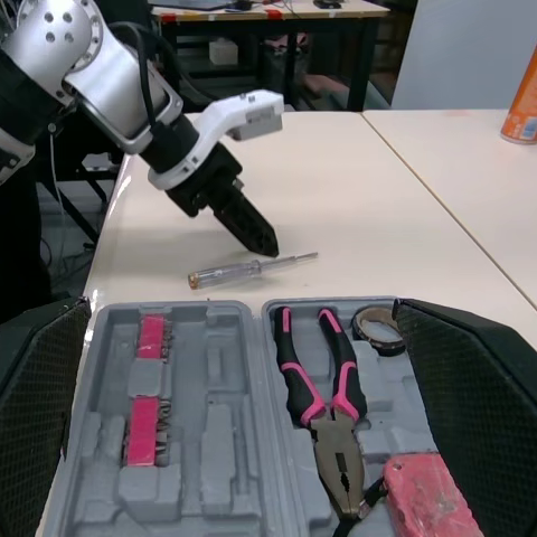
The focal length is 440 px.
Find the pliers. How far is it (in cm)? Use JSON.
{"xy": [338, 455], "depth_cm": 25.1}
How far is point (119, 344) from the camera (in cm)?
31.9
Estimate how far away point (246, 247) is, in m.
0.403
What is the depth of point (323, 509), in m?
0.226
